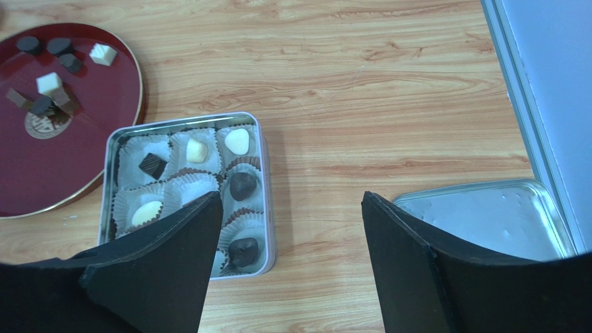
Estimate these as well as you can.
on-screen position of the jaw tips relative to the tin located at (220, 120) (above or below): Below
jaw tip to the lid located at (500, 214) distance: 0.32 metres
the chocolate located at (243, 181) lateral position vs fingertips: Left: 0.06 metres
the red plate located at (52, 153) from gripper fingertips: 0.42 metres
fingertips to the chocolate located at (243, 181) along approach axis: 0.13 metres
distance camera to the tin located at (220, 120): 0.36 metres
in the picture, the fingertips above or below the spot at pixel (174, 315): Above
